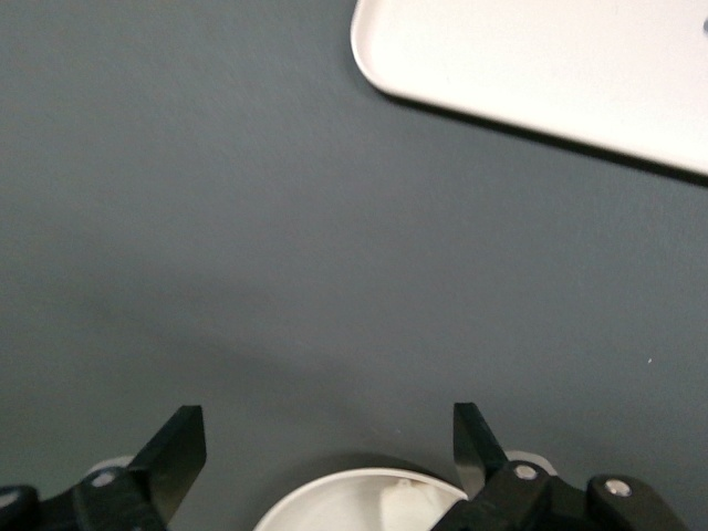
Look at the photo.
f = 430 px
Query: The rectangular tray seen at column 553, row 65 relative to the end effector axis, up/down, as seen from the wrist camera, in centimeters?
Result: Moving 17.2 centimeters up aligns it.
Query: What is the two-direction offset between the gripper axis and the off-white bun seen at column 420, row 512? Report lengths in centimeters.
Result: It's 5.0 centimeters to the right and 10.0 centimeters down.
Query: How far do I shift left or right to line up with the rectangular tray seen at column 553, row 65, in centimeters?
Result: Close to 12.3 centimeters to the right.
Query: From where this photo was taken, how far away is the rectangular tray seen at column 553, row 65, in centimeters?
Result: Its depth is about 24.5 centimeters.
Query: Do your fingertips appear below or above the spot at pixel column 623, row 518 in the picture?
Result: The fingertips appear above the spot at pixel column 623, row 518 in the picture.
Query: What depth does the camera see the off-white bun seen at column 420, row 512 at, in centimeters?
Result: The depth is 26.9 centimeters.
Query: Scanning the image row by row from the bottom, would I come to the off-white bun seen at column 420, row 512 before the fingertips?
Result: Yes.
